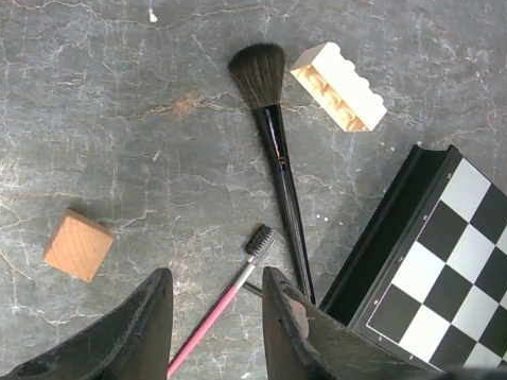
In the camera view, is neither 'the gripper is left of the wooden block at (81, 241)' nor 'the wooden block at (81, 241) is right of the gripper' false?
A: yes
B: no
B
Sorting the image centre and the wooden block at (81, 241) by x descending, which comes first, the centre or the object?
A: the object
B: the centre
B
